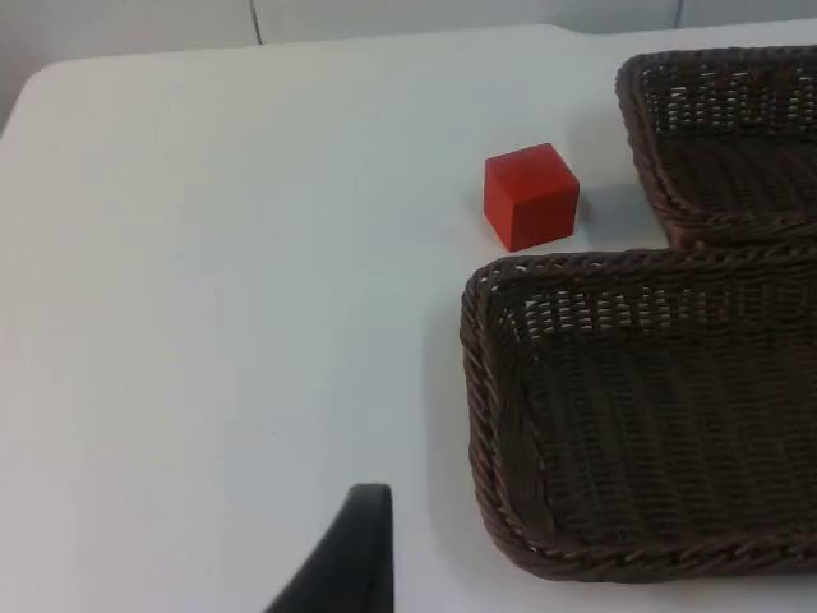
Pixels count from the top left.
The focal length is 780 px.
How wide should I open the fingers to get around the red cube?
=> I'd put it at 70 millimetres.
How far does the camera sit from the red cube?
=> Roughly 523 millimetres.
